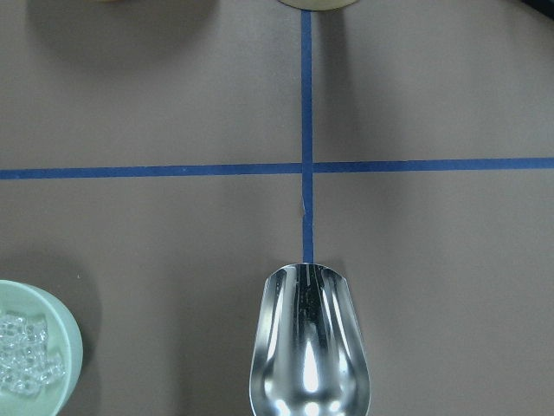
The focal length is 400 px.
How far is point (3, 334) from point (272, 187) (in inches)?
11.38

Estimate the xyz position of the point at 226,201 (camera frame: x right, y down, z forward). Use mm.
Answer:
(-49, -5, 382)

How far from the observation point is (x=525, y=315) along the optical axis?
0.353 metres

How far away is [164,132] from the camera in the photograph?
0.392 metres

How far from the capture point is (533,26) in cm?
37.6

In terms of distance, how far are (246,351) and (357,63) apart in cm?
29.0

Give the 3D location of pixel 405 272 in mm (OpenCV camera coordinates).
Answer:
(116, 60, 364)

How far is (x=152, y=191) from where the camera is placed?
0.388 meters

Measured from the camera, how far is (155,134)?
0.393m

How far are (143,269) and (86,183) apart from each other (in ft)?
0.338

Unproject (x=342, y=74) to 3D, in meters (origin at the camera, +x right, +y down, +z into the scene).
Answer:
(0.062, -0.127, 0.385)

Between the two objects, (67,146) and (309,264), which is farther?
(67,146)

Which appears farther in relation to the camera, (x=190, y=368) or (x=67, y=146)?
(x=67, y=146)

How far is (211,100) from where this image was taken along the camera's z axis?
39.2 cm

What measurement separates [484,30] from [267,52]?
20.8 cm

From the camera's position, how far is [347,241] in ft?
1.215

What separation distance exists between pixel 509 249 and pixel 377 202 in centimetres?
12.4

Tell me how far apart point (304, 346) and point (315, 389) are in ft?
0.111

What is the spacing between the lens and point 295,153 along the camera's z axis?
38.1cm

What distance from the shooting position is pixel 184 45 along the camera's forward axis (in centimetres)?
39.9
